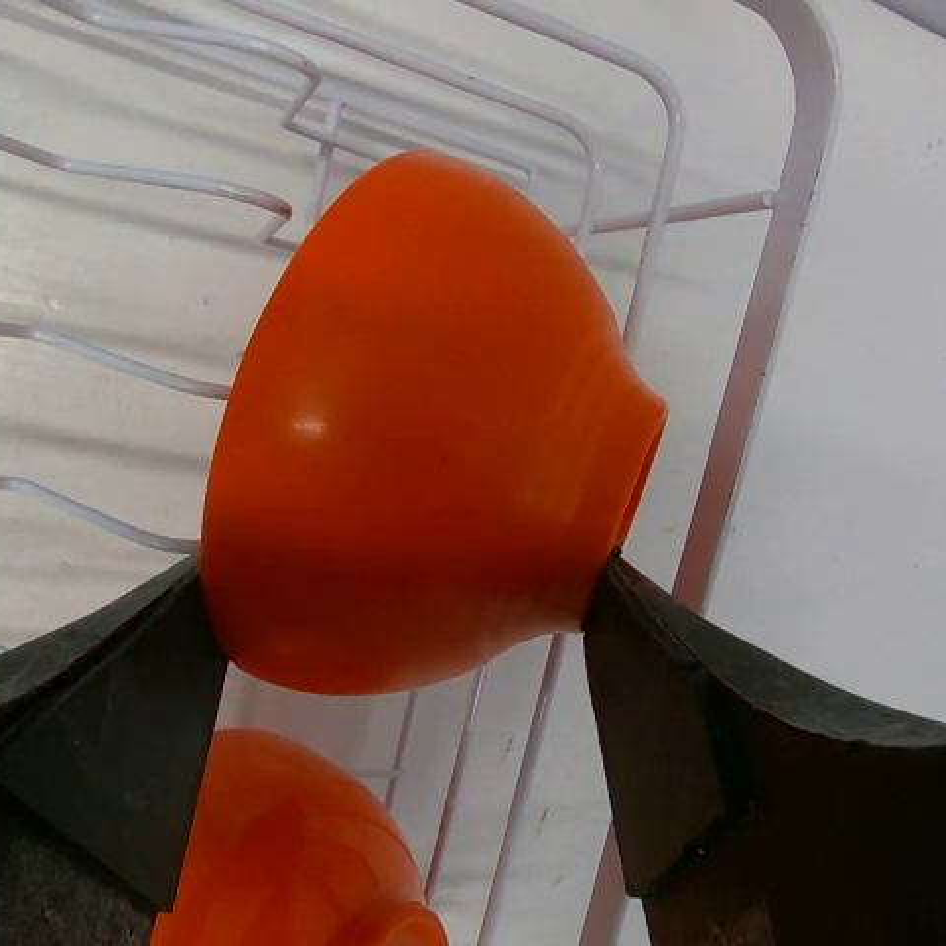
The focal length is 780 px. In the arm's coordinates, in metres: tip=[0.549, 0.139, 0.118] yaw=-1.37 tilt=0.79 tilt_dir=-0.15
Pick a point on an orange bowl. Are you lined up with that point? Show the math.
Orange bowl: at (442, 428)
Going straight down, the gripper lands at: (405, 564)
Gap right in the picture ≈ 0.000 m
Gap up in the picture ≈ 0.029 m
Picture right, in the arm's axes = (cos(yaw), sin(yaw)) = (cos(-1.37), sin(-1.37)) = (0.199, -0.980)
Picture up, in the arm's axes = (-sin(yaw), cos(yaw)) = (0.980, 0.199)
Move = gap right × picture right + gap up × picture up = 0.000 × (0.199, -0.980) + 0.029 × (0.980, 0.199) = (0.028, 0.006) m
New position = tip + move = (0.549, 0.139) + (0.028, 0.006) = (0.577, 0.145) m
Distance to move = √(0.028² + 0.006²) = 0.029 m
Lined up (within 0.02 m)? 0.029 ≥ 0.02, so no
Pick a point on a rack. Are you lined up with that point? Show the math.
Rack: at (328, 109)
Going straight down, the gripper lands at: (405, 564)
Gap right in the picture ≈ 0.006 m, after correcting for the viewing angle (in raw pixels, the point is left of the landing spot)
Gap up in the picture ≈ 0.112 m
Picture right, in the arm's axes = (cos(yaw), sin(yaw)) = (cos(-1.37), sin(-1.37)) = (0.199, -0.980)
Picture up, in the arm's axes = (-sin(yaw), cos(yaw)) = (0.980, 0.199)
Move = gap right × picture right + gap up × picture up = 0.006 × (0.199, -0.980) + 0.112 × (0.980, 0.199) = (0.111, 0.016) m
New position = tip + move = (0.549, 0.139) + (0.111, 0.016) = (0.660, 0.155) m
Distance to move = √(0.111² + 0.016²) = 0.112 m
Lined up (within 0.02 m)? 0.112 ≥ 0.02, so no
